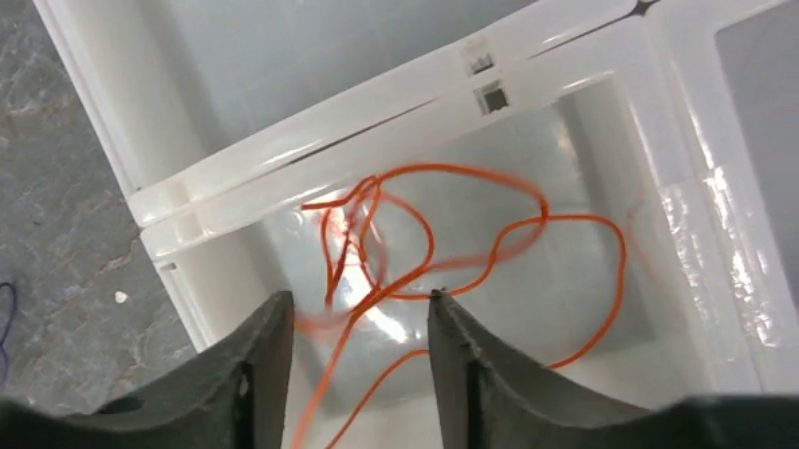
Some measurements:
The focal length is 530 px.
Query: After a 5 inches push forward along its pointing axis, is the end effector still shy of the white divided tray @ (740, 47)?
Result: no
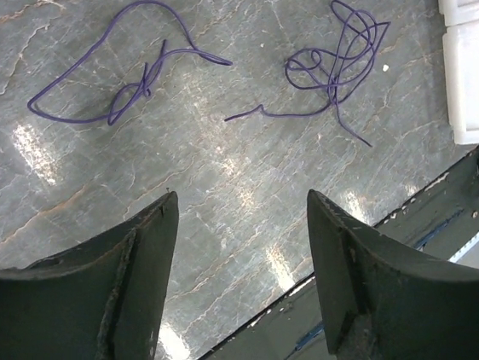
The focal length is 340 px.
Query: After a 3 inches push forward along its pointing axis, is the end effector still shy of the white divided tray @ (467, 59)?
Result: yes
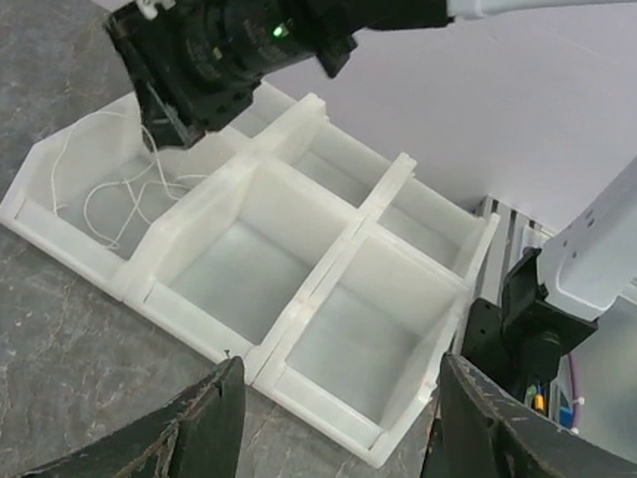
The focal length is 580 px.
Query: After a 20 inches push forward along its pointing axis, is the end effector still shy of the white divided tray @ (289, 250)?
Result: no
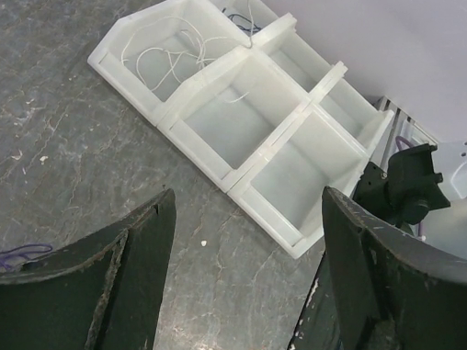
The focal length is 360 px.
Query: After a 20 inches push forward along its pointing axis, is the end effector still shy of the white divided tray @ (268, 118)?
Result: no
